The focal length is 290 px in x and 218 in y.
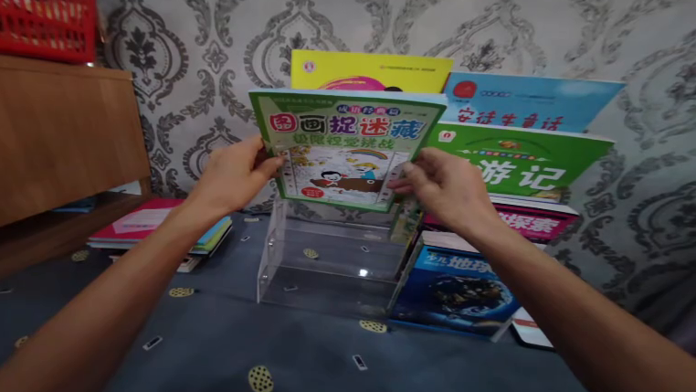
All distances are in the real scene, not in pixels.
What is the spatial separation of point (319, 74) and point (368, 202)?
0.224 m

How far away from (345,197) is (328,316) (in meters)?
0.246

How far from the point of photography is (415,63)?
33.4 cm

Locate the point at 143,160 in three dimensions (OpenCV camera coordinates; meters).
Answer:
(-0.534, -0.123, 0.688)

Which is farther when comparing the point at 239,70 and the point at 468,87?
the point at 239,70

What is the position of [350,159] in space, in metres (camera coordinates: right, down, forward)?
(0.002, -0.055, 0.336)

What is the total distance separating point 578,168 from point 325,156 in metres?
0.280

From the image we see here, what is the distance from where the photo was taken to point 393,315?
1.445 ft

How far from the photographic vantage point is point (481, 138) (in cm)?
34.4

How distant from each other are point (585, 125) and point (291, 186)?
359 mm

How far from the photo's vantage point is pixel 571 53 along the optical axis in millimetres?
570

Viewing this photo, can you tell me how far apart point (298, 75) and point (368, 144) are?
153mm

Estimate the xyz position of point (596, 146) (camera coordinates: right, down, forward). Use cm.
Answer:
(25.1, -6.8, 33.6)

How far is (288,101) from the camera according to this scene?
0.251 metres

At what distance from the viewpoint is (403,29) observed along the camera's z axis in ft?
1.806

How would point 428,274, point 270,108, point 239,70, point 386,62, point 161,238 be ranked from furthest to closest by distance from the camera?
1. point 239,70
2. point 428,274
3. point 386,62
4. point 270,108
5. point 161,238

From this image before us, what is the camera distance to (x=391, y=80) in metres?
0.349

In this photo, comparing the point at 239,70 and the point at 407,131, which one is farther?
the point at 239,70

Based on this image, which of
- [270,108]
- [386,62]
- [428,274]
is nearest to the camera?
[270,108]

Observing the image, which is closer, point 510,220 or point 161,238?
point 161,238

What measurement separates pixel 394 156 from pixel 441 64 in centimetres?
14.3

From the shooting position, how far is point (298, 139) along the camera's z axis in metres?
0.303

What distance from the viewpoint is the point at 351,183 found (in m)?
0.383
